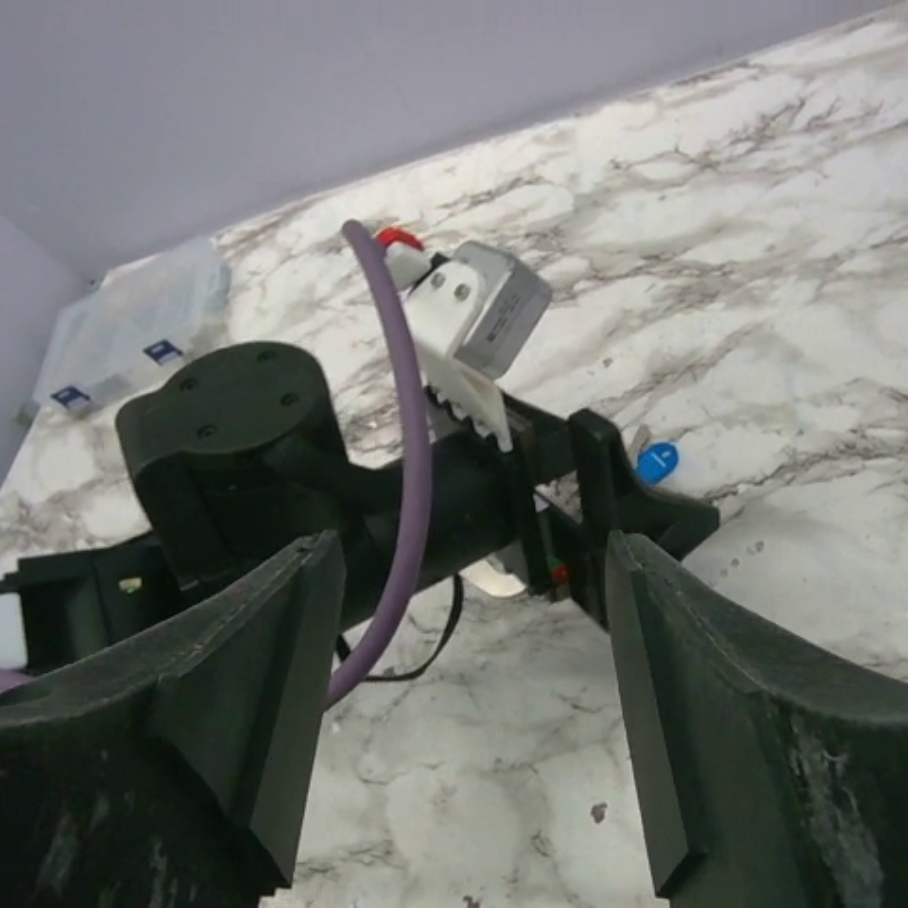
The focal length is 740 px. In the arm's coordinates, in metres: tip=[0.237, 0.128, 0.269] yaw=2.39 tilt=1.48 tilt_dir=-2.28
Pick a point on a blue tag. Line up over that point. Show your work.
Blue tag: at (659, 464)
Going straight down, the gripper lands at: (730, 784)
Error right in the picture ~ -0.009 m
Error up in the picture ~ 0.178 m
Picture right, in the arm's axes = (cos(yaw), sin(yaw)) = (cos(2.39), sin(2.39)) = (-0.731, 0.683)
Picture up, in the arm's axes = (-sin(yaw), cos(yaw)) = (-0.683, -0.731)
Move = error right * picture right + error up * picture up = -0.009 * (-0.731, 0.683) + 0.178 * (-0.683, -0.731) = (-0.115, -0.136) m
Goal = tip + move = (0.237, 0.128) + (-0.115, -0.136) = (0.122, -0.008) m
Length of the move = sqrt((-0.115)**2 + (-0.136)**2) = 0.178 m
Already lined up (within 0.02 m)? 0.178 >= 0.02, so no
